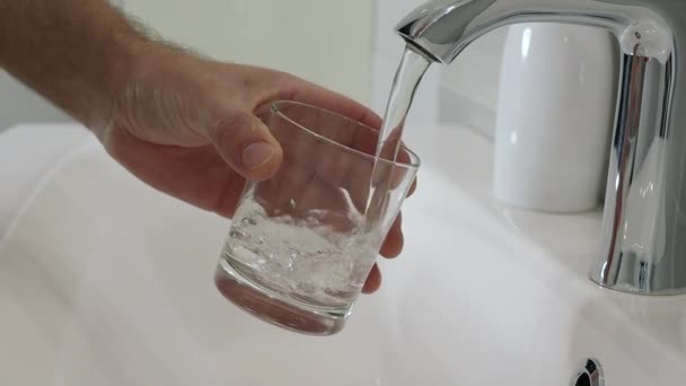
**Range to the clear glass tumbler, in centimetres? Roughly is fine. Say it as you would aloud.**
Sixty-two centimetres.

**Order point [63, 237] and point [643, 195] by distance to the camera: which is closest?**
Point [643, 195].

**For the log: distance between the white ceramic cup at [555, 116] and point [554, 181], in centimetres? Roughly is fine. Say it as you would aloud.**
Four centimetres.

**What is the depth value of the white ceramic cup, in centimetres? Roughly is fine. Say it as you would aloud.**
Eighty centimetres.

